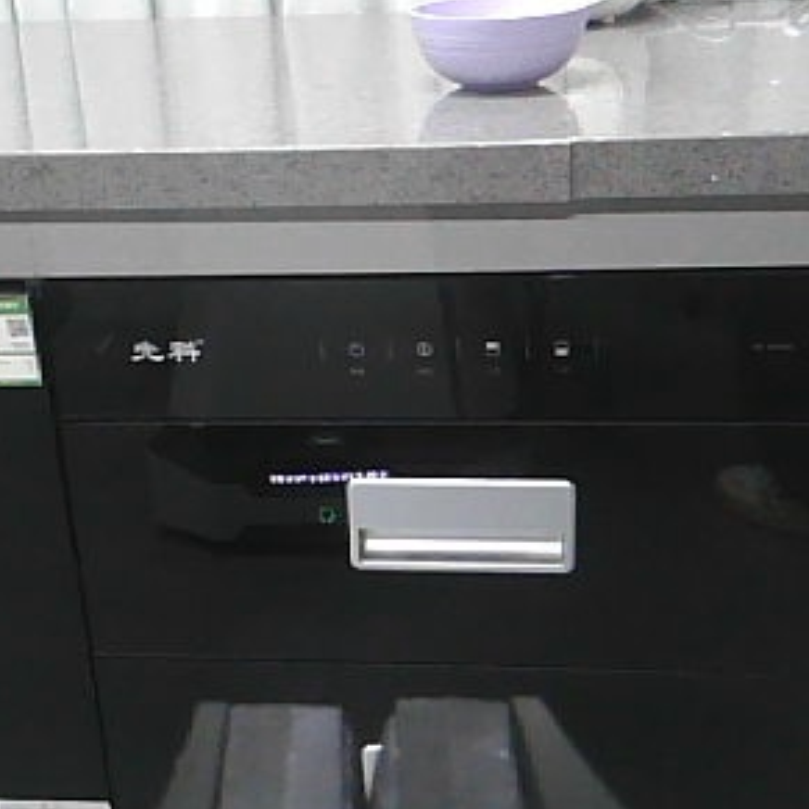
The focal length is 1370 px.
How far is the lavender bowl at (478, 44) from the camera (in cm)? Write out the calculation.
Actual span ≈ 11.5 cm
Edge pixels: (418, 44), (576, 44)
Apparent span = 576 - 418 = 158 px
Depth = focal length × actual span / apparent span = 1370 × 11.5 / 158 = 99.7 cm
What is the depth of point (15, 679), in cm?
110.5
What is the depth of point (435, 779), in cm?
9.5
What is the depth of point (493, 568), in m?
1.018
